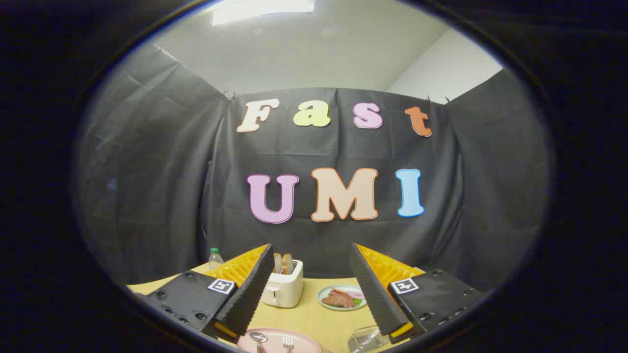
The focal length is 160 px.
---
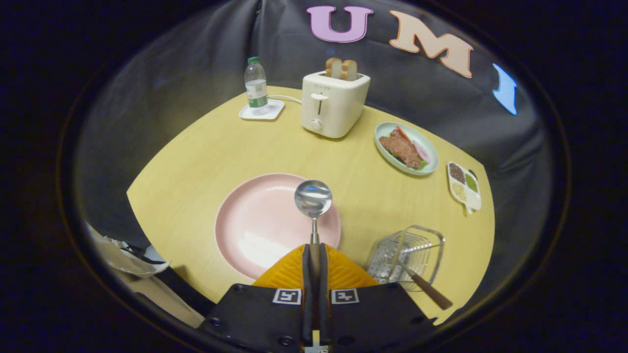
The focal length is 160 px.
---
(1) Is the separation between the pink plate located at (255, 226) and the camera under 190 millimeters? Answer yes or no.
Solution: no
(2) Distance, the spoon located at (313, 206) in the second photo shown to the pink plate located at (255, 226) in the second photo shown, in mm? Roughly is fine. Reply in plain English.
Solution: Going straight from the spoon located at (313, 206) in the second photo shown to the pink plate located at (255, 226) in the second photo shown covers 138 millimeters.
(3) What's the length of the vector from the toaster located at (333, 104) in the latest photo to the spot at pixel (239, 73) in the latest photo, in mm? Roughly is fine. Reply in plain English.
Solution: The direct distance between the toaster located at (333, 104) in the latest photo and the spot at pixel (239, 73) in the latest photo works out to 751 millimeters.
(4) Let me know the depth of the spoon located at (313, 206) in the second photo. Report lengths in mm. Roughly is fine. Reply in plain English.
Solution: From the lens, the spoon located at (313, 206) in the second photo is about 179 millimeters away.
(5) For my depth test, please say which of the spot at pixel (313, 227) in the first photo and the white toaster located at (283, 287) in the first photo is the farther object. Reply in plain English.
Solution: Given the spot at pixel (313, 227) in the first photo and the white toaster located at (283, 287) in the first photo, the farther one from the lens is the spot at pixel (313, 227) in the first photo.
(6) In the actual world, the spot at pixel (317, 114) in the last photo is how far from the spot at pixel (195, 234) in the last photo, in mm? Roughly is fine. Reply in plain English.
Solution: Taking depth into account, the spot at pixel (317, 114) in the last photo and the spot at pixel (195, 234) in the last photo are 402 millimeters apart.
